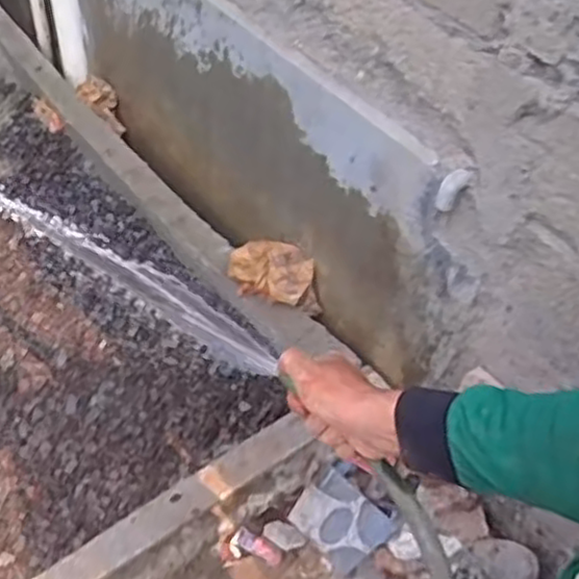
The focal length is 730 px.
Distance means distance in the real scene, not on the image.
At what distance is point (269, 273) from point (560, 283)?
0.648 meters

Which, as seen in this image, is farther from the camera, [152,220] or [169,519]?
[152,220]

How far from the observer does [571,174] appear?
1.016m

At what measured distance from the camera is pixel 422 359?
1430mm

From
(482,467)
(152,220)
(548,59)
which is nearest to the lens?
(482,467)

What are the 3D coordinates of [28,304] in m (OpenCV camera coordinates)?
(-0.620, 0.037, 1.686)

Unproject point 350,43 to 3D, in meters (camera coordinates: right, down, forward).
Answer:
(0.100, -0.413, 1.237)

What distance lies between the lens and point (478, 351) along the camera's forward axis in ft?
4.284

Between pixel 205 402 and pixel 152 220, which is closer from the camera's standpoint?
pixel 205 402

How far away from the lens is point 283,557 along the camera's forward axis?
1.473 metres

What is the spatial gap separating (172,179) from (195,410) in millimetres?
667

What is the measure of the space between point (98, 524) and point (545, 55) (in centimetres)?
105.7

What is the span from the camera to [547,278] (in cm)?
112.4

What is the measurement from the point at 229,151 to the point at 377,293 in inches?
18.62

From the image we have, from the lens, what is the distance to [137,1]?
1.776 m

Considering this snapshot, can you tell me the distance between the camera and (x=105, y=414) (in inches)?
58.30

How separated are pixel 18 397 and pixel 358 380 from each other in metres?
1.080

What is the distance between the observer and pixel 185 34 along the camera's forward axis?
165.2cm

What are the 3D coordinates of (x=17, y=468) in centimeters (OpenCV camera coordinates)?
(-52.9, 34.8, 138.7)

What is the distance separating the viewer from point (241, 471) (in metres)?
1.364

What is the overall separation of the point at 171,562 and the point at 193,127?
0.969m

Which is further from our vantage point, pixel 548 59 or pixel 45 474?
pixel 45 474

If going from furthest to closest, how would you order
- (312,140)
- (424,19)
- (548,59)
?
(312,140) → (424,19) → (548,59)
